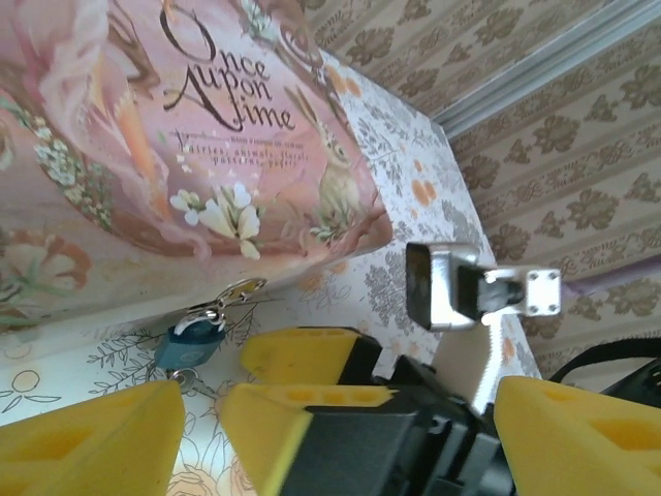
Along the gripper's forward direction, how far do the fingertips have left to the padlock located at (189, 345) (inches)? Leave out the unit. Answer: 2.8
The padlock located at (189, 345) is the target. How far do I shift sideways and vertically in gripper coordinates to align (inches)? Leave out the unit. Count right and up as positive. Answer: (-2.6, -1.7)
